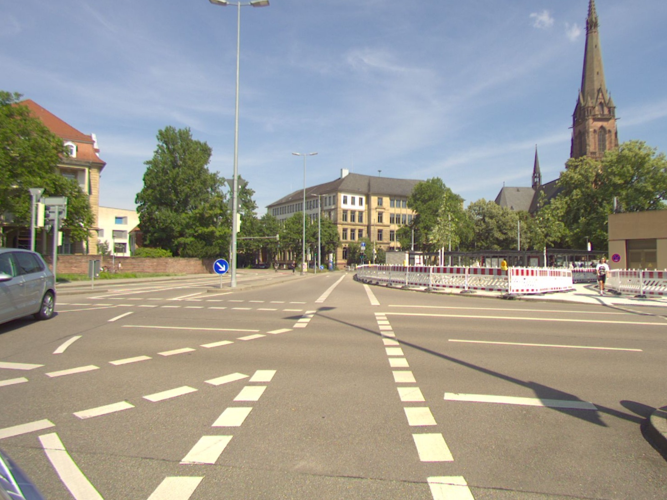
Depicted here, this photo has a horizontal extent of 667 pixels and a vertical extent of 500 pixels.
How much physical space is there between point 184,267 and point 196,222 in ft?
25.2

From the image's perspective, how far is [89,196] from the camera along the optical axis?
66.7 meters

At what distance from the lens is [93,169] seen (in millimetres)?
66949

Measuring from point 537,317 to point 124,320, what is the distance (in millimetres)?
9576

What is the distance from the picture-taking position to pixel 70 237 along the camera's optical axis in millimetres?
65499

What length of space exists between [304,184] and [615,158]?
51358 mm

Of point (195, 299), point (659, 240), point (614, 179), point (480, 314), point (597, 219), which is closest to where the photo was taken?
point (480, 314)

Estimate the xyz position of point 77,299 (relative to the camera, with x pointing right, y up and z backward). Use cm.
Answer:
(-847, -159, -1576)

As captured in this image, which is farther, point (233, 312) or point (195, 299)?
point (195, 299)

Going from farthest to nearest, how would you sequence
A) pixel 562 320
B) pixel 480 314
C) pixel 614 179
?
pixel 614 179, pixel 480 314, pixel 562 320

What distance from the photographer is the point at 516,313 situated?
37.4 feet

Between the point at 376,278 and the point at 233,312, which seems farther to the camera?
the point at 376,278

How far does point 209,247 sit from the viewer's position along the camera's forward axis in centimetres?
6989

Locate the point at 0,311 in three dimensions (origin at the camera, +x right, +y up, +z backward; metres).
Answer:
(-6.09, -1.09, -8.81)

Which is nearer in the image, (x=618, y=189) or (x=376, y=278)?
(x=376, y=278)

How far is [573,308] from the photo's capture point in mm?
13051

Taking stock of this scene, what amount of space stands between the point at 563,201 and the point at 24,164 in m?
78.1

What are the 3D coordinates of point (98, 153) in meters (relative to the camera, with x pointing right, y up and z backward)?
(-34.77, 13.94, -69.64)

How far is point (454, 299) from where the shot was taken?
16.6 m

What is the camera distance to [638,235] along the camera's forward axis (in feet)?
89.5

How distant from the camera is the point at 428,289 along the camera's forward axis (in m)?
22.2

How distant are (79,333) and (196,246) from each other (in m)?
60.0

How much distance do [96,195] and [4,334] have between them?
6516cm
